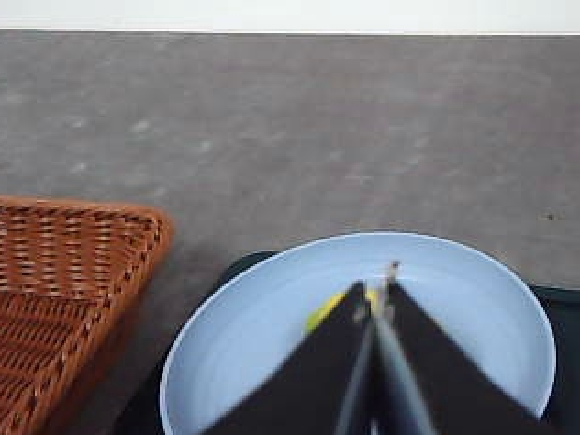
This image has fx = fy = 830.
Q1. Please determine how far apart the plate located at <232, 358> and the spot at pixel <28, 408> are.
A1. 10.7 cm

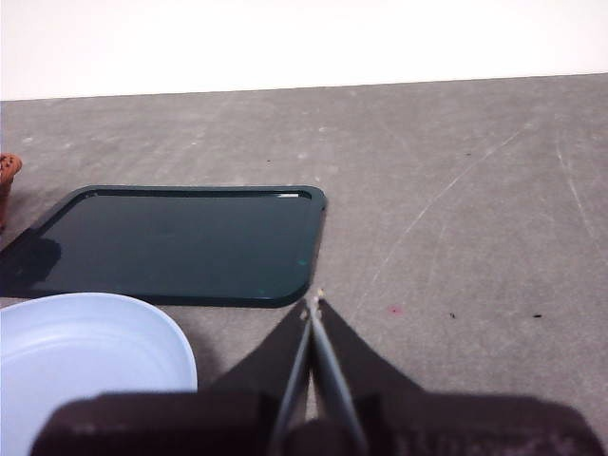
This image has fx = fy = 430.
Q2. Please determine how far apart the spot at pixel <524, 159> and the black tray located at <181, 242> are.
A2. 35.4 cm

